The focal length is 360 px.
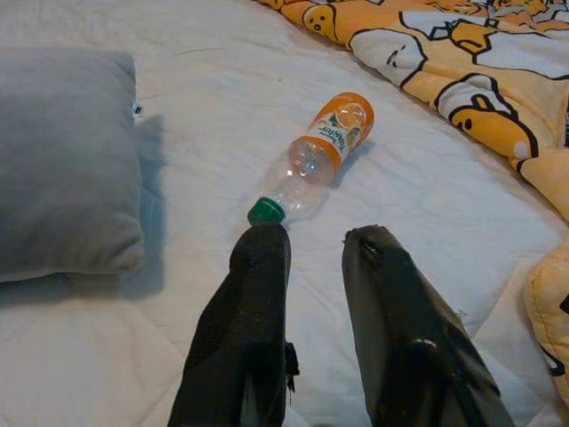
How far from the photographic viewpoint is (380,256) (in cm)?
7.9

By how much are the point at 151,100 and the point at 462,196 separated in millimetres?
424

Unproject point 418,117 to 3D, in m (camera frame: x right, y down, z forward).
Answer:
(0.163, -0.123, 0.459)

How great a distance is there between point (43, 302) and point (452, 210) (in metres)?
0.37

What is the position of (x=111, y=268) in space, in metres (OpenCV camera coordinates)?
(-0.131, 0.039, 0.271)

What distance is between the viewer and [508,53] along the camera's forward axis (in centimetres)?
47.4

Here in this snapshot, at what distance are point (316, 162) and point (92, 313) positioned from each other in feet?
0.76

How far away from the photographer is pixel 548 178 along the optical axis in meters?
0.34

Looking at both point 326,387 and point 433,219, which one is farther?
point 433,219

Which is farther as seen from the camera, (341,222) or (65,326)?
(341,222)

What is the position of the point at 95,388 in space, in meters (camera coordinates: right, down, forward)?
(-0.139, 0.124, 0.264)

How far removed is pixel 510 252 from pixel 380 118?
0.740 ft

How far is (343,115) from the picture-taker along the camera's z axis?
0.38m

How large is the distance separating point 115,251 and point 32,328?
0.10m

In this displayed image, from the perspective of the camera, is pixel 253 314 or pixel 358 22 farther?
pixel 358 22

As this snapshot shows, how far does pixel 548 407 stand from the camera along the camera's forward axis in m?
0.29

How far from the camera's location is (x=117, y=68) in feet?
1.21

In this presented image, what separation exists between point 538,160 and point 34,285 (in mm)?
470

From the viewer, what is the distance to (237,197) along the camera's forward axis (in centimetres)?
37.8

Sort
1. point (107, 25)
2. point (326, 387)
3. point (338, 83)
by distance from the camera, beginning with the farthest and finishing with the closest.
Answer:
point (107, 25)
point (338, 83)
point (326, 387)

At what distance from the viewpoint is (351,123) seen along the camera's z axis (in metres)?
0.37

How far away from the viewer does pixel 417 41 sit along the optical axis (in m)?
0.50

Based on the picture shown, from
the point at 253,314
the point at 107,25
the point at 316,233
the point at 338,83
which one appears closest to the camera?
the point at 253,314
